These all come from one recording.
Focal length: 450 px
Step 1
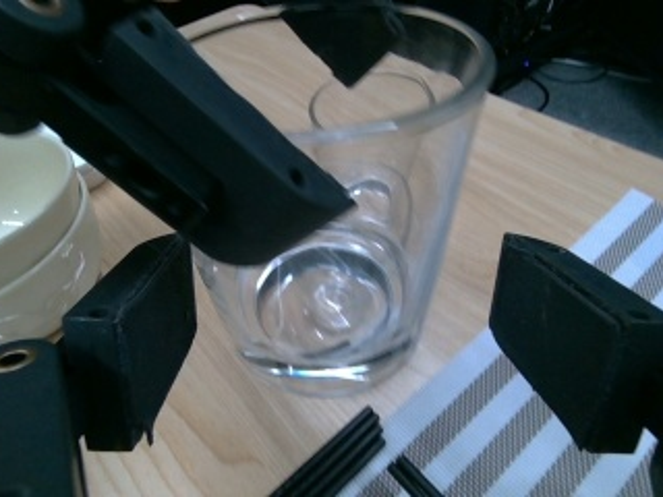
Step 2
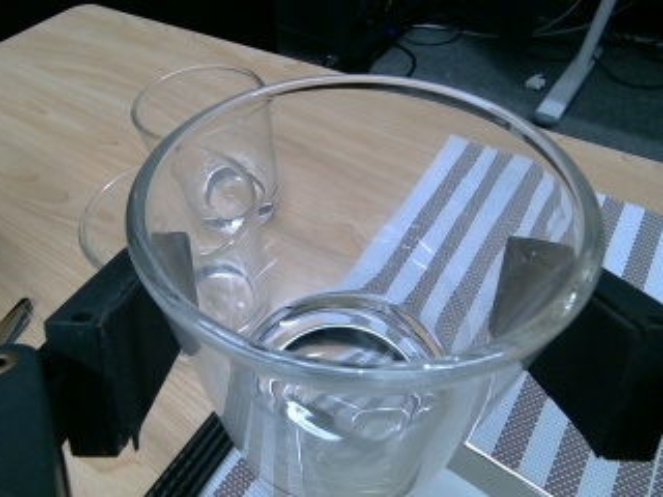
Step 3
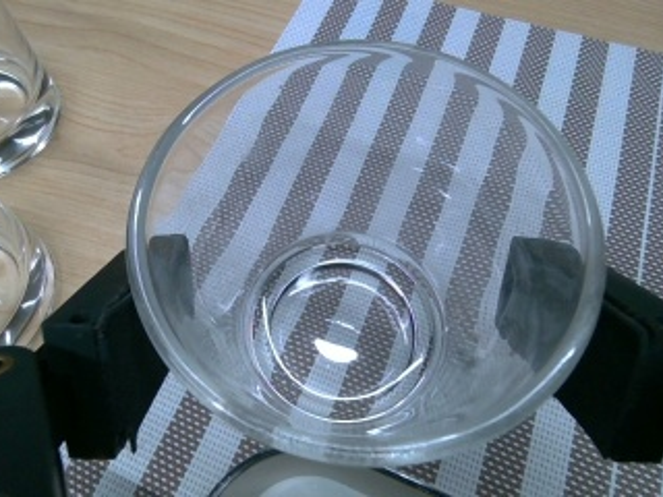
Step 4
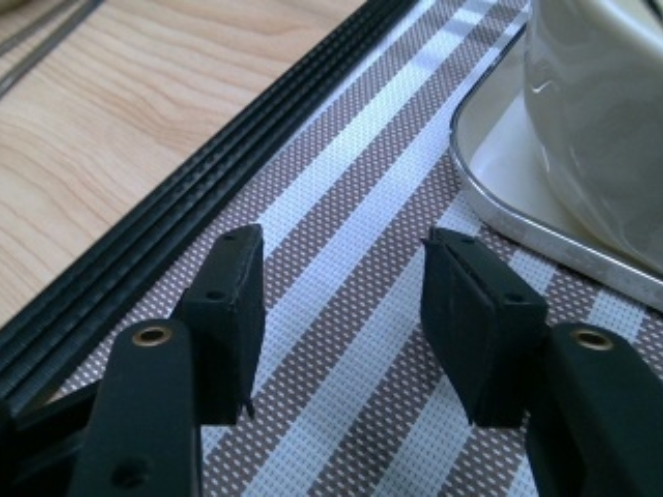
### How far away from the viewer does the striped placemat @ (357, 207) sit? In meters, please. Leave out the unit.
0.139

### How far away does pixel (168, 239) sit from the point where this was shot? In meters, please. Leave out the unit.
0.132

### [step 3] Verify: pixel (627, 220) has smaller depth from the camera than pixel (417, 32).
Yes

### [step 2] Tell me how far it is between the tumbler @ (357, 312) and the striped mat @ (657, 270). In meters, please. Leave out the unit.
0.219

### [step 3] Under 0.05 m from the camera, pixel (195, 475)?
No

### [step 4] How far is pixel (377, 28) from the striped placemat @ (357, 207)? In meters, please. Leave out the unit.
0.093

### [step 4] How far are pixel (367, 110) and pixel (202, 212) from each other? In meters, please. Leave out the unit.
0.070

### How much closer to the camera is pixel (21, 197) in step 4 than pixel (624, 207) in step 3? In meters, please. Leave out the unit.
0.023

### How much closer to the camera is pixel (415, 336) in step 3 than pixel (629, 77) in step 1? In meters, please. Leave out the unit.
1.462

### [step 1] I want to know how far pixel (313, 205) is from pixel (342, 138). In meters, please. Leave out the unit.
0.086

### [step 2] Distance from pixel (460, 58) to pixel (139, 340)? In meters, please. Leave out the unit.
1.755

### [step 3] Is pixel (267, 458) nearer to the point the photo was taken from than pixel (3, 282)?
Yes

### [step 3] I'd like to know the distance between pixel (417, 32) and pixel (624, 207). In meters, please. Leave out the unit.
0.115

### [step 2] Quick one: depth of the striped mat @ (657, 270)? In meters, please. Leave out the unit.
0.258

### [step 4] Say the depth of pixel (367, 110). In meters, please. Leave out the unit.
0.163

